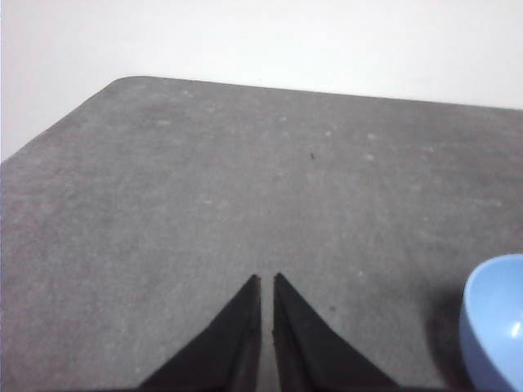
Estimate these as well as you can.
Question: As seen by the hand camera, should the hand move up or down to line up on the blue bowl at (494, 322)?
Answer: Direction: down.

Question: side-to-side offset of the blue bowl at (494, 322) from fingertips
Answer: Estimate: 0.150 m to the right.

Question: How much approach distance remains between the fingertips and the blue bowl at (494, 322)?
Answer: 0.097 m in the pointing direction.

